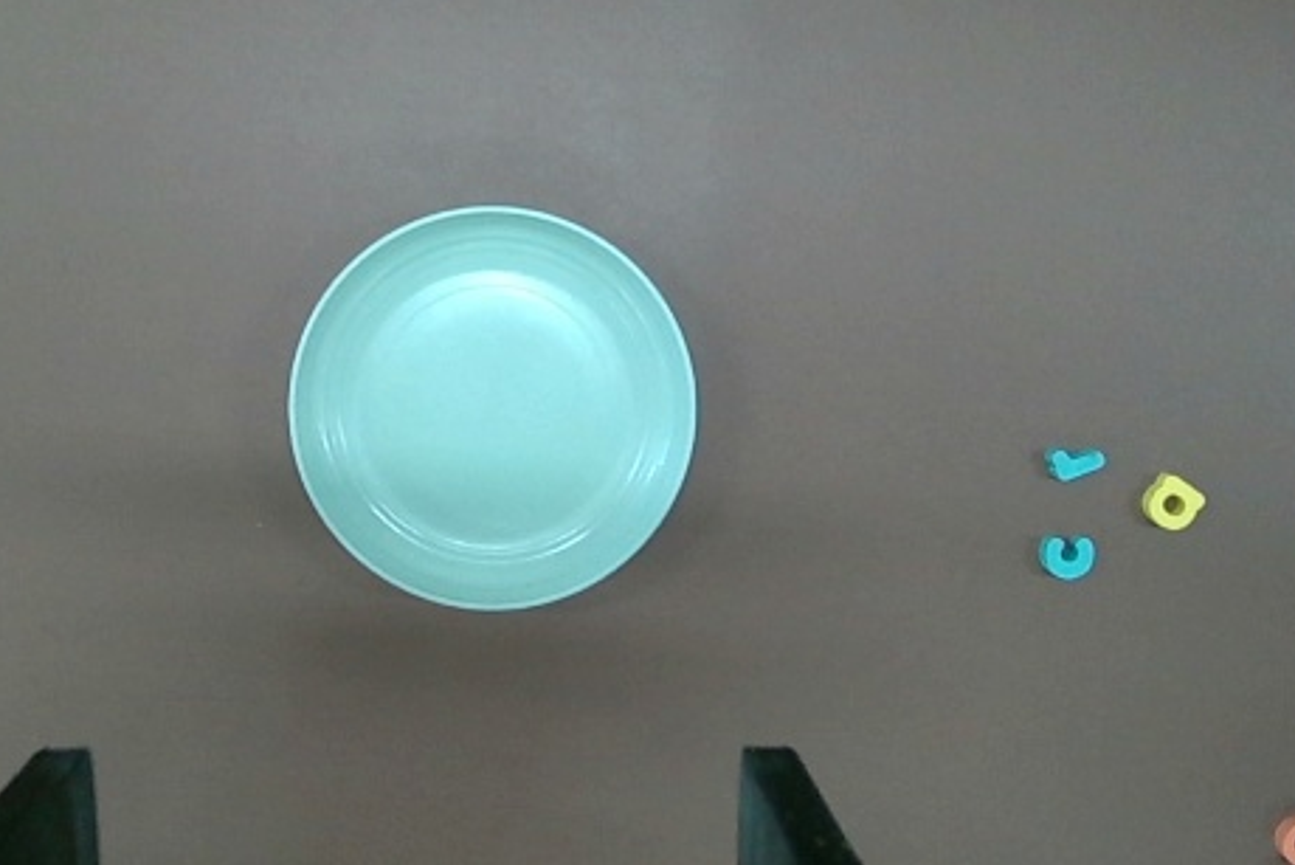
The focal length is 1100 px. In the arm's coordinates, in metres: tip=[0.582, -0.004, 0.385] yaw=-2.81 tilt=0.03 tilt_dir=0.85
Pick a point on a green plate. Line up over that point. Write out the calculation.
Green plate: at (491, 395)
Where the gripper would land: (492, 402)
Gap right in the image ≈ 0.000 m
Gap up in the image ≈ 0.003 m
Image right, in the arm's axes = (cos(yaw), sin(yaw)) = (cos(-2.81), sin(-2.81)) = (-0.946, -0.326)
Image up, in the arm's axes = (-sin(yaw), cos(yaw)) = (0.326, -0.946)
Move = gap right × image right + gap up × image up = 0.000 × (-0.946, -0.326) + 0.003 × (0.326, -0.946) = (0.001, -0.003) m
Goal = tip + move = (0.582, -0.004) + (0.001, -0.003) = (0.583, -0.007) m
Distance to move = √(0.001² + (-0.003)²) = 0.003 m
Lined up before the move (within 0.02 m)? 0.003 < 0.02, so yes
